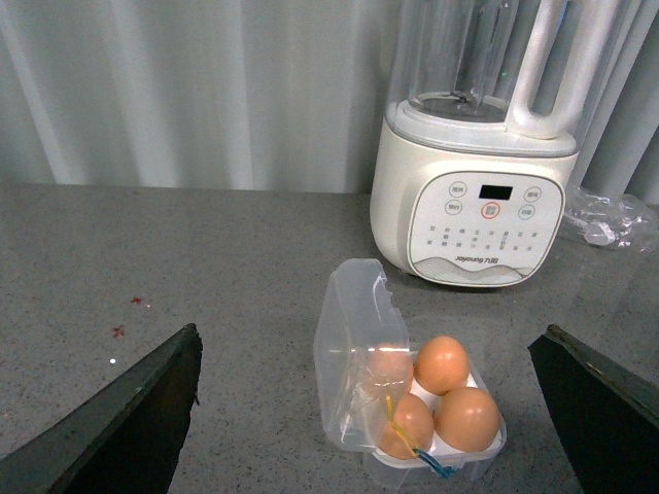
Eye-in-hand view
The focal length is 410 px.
### Where along the depth axis is the point at (494, 350), counting from the camera in metres? Format: JSON
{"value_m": 0.406}

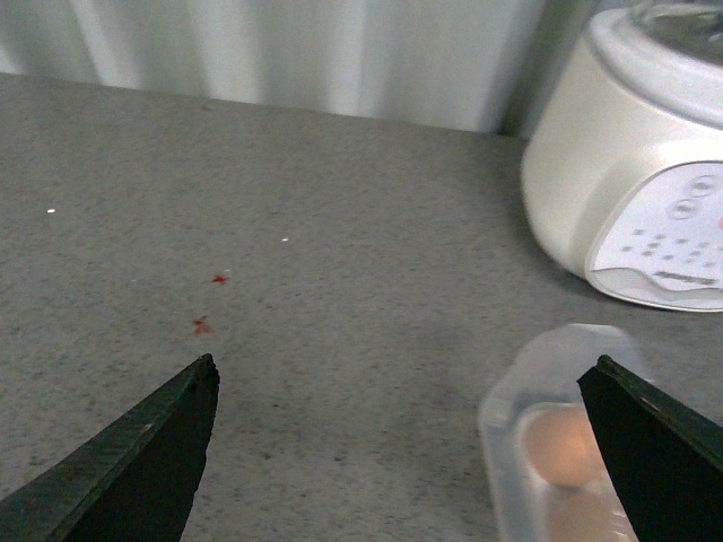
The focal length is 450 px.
### Where along the depth axis is the point at (255, 437), counting from the camera in metres? Format: JSON
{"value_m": 0.286}

